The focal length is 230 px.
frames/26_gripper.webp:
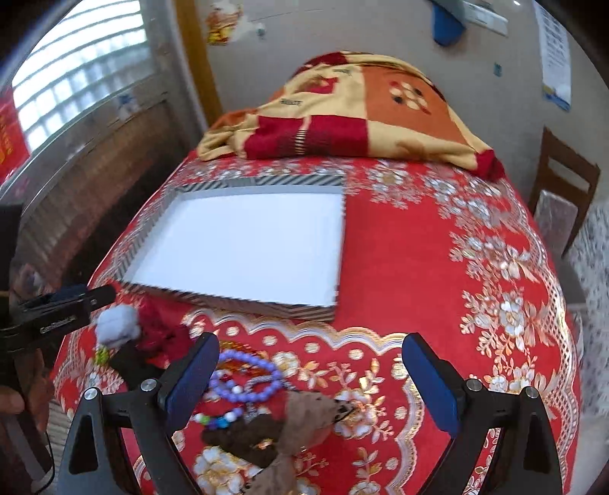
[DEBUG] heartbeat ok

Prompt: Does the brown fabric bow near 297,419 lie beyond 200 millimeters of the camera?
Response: no

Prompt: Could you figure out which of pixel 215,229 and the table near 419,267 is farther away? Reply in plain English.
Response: Probably pixel 215,229.

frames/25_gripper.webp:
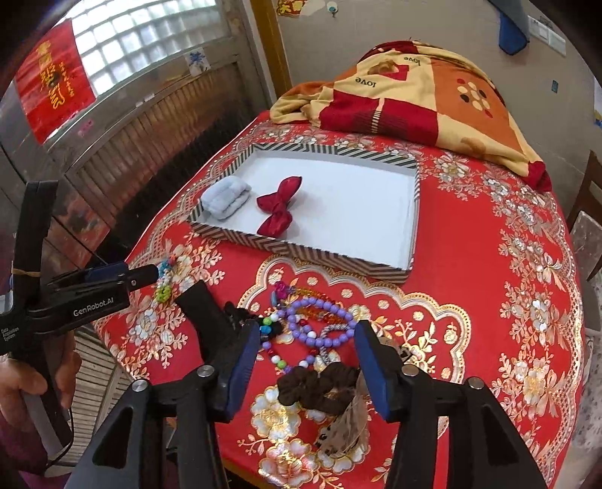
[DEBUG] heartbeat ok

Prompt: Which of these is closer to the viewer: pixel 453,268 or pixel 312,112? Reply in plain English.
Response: That would be pixel 453,268.

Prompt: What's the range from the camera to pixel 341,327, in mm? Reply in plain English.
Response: Roughly 245 millimeters from the viewpoint.

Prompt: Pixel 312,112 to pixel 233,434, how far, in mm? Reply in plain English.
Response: Approximately 640 millimeters.

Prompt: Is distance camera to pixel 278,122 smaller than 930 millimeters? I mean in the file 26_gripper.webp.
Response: yes

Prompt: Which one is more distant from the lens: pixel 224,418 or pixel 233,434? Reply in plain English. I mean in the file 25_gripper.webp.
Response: Pixel 233,434, I'd say.

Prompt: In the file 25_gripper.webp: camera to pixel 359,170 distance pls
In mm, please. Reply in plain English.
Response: Around 383 millimeters.

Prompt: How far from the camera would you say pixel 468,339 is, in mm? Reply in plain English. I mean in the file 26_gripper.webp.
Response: About 209 millimeters from the camera.

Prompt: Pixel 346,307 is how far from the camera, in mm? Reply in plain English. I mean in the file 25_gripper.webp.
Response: 263 millimeters.

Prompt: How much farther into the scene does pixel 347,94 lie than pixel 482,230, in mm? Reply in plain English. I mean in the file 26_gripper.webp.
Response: Just about 157 millimeters.

